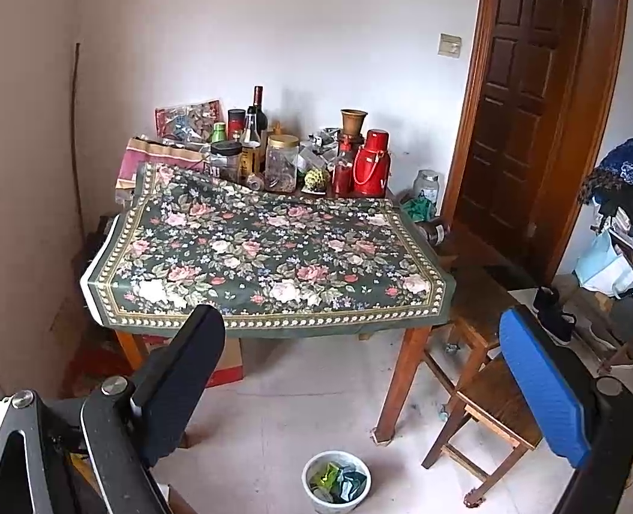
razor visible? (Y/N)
N

Is there a dark floral cloth in this image? (Y/N)
Y

I want to know how far the point at (x=490, y=342) is from the table at (x=398, y=384). Use a full sentence.
Going straight from the point at (x=490, y=342) to the table at (x=398, y=384) covers 0.288 m.

How far is the red flask at (x=372, y=165) from where the picture was taken? Use a full sentence.
Seen from the camera, the red flask at (x=372, y=165) lies at a depth of 1.000 m.

